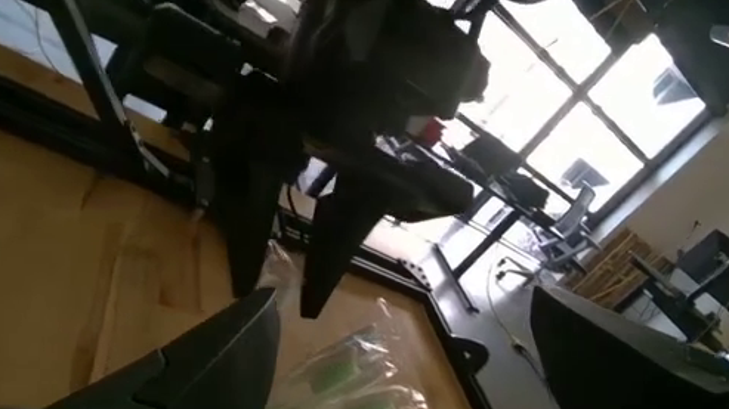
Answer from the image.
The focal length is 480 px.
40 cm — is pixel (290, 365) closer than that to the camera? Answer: no
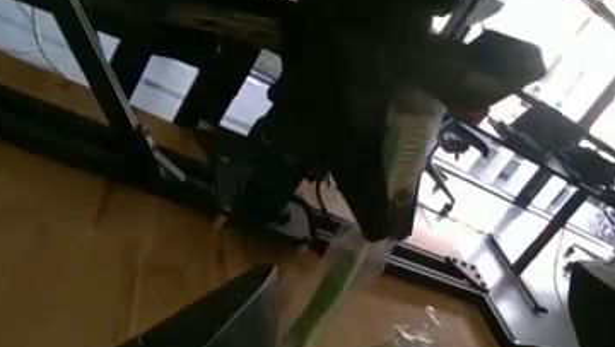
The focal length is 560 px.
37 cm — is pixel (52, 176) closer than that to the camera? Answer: no
